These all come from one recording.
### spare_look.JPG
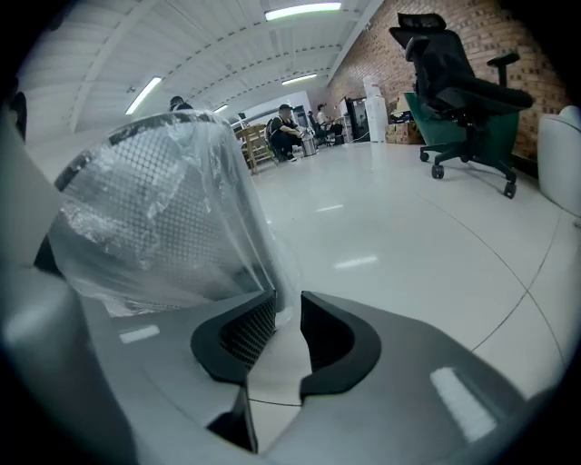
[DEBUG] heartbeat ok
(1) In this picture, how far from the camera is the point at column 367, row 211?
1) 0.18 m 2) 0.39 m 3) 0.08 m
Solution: 2) 0.39 m
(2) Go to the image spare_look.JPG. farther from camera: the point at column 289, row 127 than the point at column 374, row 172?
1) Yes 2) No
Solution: 1) Yes
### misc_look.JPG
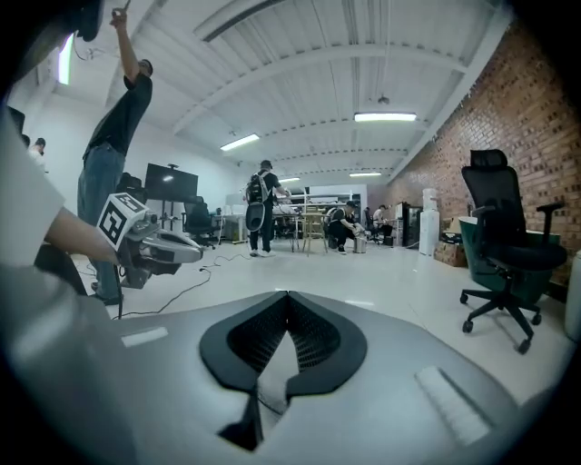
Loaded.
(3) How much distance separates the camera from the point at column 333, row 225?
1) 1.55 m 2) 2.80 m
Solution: 2) 2.80 m
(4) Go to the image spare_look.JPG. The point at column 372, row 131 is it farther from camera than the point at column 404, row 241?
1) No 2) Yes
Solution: 2) Yes
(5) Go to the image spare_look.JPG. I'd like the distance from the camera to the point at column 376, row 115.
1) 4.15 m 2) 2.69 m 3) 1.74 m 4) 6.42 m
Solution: 3) 1.74 m
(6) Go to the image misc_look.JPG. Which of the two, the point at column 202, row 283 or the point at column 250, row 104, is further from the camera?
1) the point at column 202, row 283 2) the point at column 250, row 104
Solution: 2) the point at column 250, row 104
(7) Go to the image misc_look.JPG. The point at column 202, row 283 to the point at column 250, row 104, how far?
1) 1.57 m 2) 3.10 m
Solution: 2) 3.10 m
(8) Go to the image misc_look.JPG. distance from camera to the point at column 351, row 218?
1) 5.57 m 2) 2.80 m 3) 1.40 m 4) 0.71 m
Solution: 2) 2.80 m
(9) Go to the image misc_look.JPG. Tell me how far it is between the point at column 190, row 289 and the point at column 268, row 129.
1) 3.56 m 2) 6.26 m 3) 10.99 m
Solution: 1) 3.56 m
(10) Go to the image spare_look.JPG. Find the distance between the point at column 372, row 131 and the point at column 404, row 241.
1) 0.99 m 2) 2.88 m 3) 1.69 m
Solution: 2) 2.88 m
